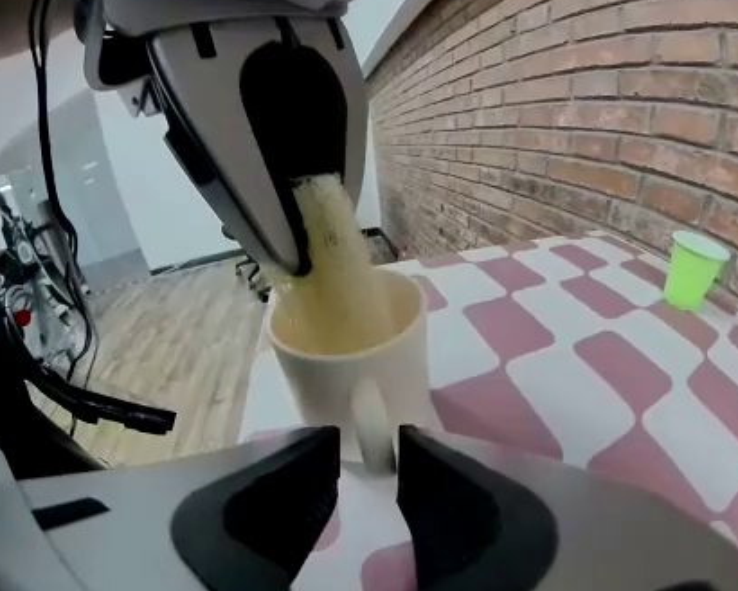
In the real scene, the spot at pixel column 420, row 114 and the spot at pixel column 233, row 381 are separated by 5.4 feet, point to point.
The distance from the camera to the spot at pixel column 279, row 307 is 0.4 feet.
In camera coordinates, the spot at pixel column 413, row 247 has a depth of 5.9 feet.
